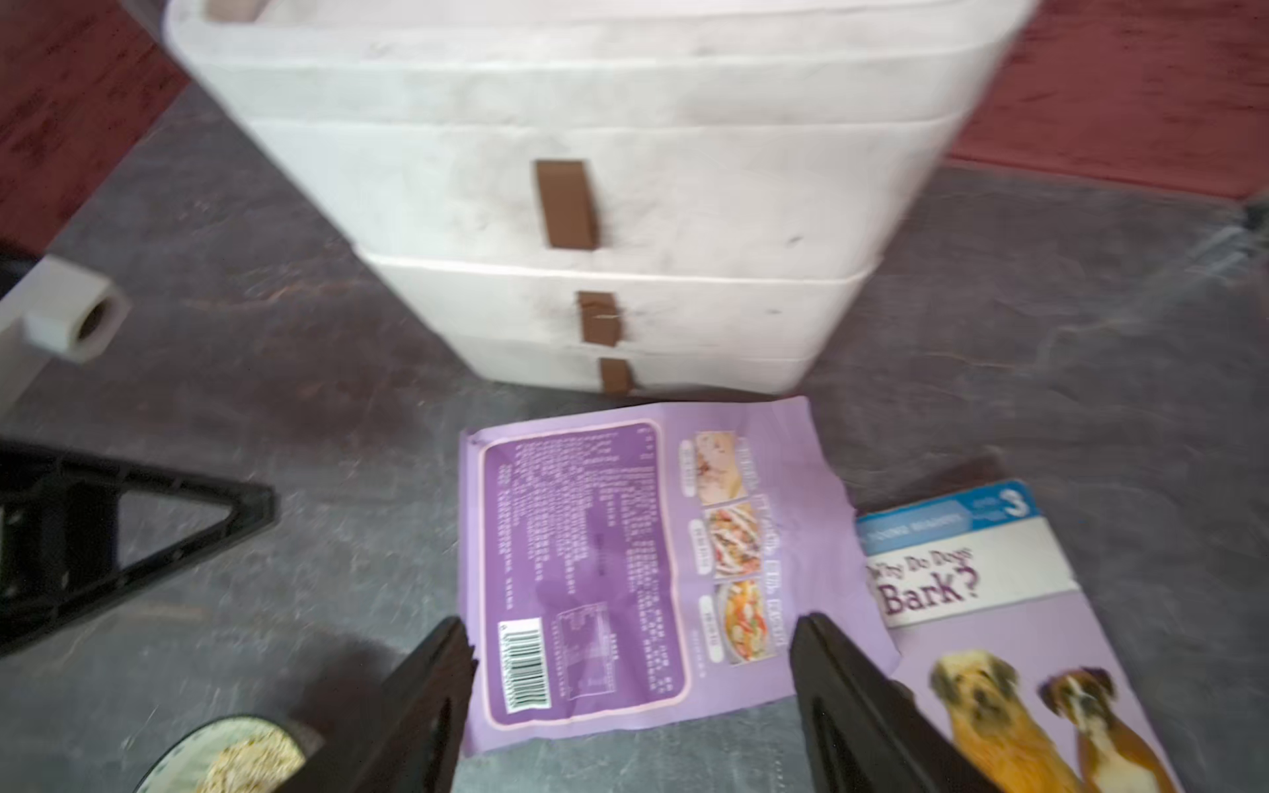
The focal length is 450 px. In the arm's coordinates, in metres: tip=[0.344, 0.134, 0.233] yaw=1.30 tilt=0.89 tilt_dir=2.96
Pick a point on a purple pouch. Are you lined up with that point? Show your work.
Purple pouch: pixel (658, 530)
Going straight down, the gripper lands at: (661, 618)
Offset right in the image ≈ 0.000 m
Offset up in the image ≈ 0.044 m
Image right, in the arm's axes = (cos(yaw), sin(yaw)) = (cos(1.30), sin(1.30)) = (0.267, 0.964)
Image up, in the arm's axes = (-sin(yaw), cos(yaw)) = (-0.964, 0.267)
Move = offset right × image right + offset up × image up = 0.000 × (0.267, 0.964) + 0.044 × (-0.964, 0.267) = (-0.042, 0.012) m
Goal = tip + move = (0.344, 0.134) + (-0.042, 0.012) = (0.302, 0.146) m
Distance to move = √((-0.042)² + 0.012²) = 0.044 m
Lined up (within 0.02 m)? 0.044 ≥ 0.02, so no
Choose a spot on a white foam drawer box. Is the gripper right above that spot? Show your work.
White foam drawer box: pixel (760, 125)
Going straight down, the gripper lands at: (661, 618)
Offset right in the image ≈ 0.042 m
Offset up in the image ≈ 0.135 m
Image right, in the arm's axes = (cos(yaw), sin(yaw)) = (cos(1.30), sin(1.30)) = (0.267, 0.964)
Image up, in the arm's axes = (-sin(yaw), cos(yaw)) = (-0.964, 0.267)
Move = offset right × image right + offset up × image up = 0.042 × (0.267, 0.964) + 0.135 × (-0.964, 0.267) = (-0.119, 0.077) m
Goal = tip + move = (0.344, 0.134) + (-0.119, 0.077) = (0.225, 0.211) m
Distance to move = √((-0.119)² + 0.077²) = 0.142 m
Lined up (within 0.02 m)? 0.142 ≥ 0.02, so no
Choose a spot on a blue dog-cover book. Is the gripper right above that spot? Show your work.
Blue dog-cover book: pixel (1011, 673)
Going straight down, the gripper lands at: (661, 618)
Offset right in the image ≈ 0.200 m
Offset up in the image ≈ -0.026 m
Image right, in the arm's axes = (cos(yaw), sin(yaw)) = (cos(1.30), sin(1.30)) = (0.267, 0.964)
Image up, in the arm's axes = (-sin(yaw), cos(yaw)) = (-0.964, 0.267)
Move = offset right × image right + offset up × image up = 0.200 × (0.267, 0.964) + (-0.026) × (-0.964, 0.267) = (0.078, 0.186) m
Goal = tip + move = (0.344, 0.134) + (0.078, 0.186) = (0.422, 0.320) m
Distance to move = √(0.078² + 0.186²) = 0.202 m
Lined up (within 0.02 m)? 0.202 ≥ 0.02, so no
